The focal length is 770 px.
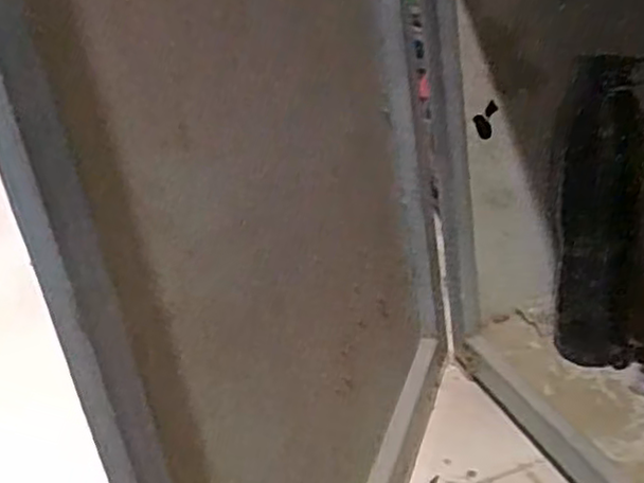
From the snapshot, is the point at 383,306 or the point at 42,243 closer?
the point at 42,243

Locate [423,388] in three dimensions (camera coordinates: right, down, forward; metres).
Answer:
(0.107, 0.155, 0.807)

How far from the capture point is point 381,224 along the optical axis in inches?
27.60

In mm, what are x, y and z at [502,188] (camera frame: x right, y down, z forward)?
(195, -58, 824)

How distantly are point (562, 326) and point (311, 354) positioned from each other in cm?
36.9

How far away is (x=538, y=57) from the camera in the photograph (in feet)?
2.423

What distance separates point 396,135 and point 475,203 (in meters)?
0.153

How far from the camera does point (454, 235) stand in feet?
2.837

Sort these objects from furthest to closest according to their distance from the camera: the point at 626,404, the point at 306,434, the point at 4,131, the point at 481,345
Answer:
the point at 481,345
the point at 626,404
the point at 306,434
the point at 4,131

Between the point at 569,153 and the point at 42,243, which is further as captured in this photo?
the point at 569,153

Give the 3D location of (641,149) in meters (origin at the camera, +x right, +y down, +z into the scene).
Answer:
(0.315, -0.090, 0.749)

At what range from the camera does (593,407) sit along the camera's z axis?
72.8 centimetres

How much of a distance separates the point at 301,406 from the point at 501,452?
11.34 inches

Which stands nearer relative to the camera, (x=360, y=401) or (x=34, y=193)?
(x=34, y=193)

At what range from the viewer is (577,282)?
2.711 ft

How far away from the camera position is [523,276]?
853mm

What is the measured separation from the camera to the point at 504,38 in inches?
29.06

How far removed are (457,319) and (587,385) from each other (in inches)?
6.91

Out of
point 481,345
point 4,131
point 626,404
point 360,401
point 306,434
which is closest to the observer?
point 4,131

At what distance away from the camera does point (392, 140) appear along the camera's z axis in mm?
716

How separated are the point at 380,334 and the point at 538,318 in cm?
25.0

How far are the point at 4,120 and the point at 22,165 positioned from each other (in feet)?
0.054

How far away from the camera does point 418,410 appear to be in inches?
31.09
